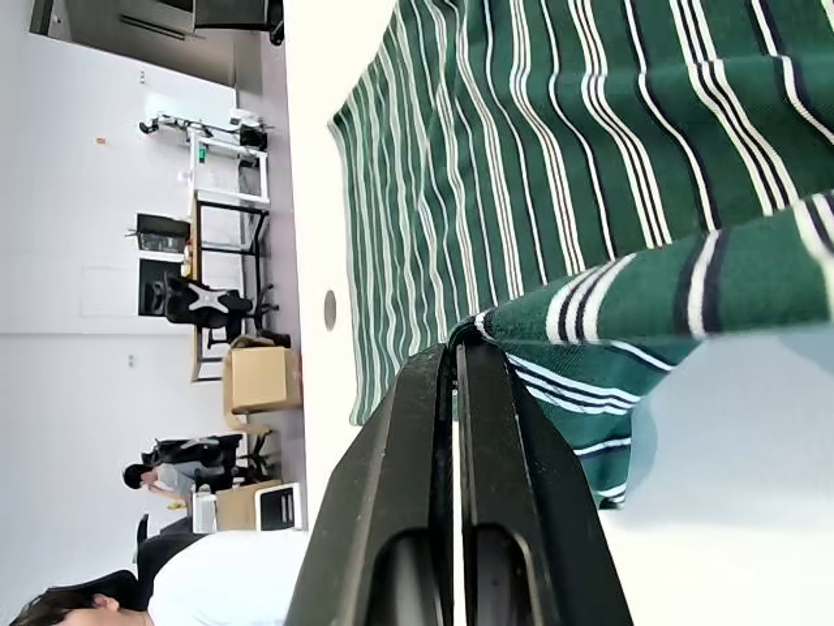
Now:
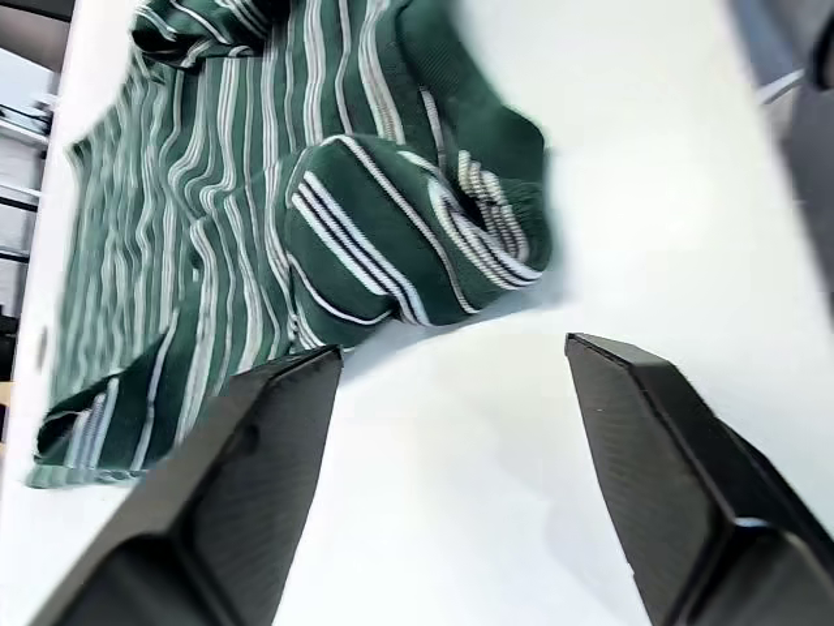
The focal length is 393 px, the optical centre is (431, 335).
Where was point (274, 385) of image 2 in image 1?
on the gripper
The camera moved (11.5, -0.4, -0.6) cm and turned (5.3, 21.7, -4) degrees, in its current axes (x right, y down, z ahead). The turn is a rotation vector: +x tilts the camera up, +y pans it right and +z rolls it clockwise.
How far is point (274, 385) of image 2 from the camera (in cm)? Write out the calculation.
Same point in image 1: it moves with the camera, so can't triangulate
Depth: about 7.0 cm
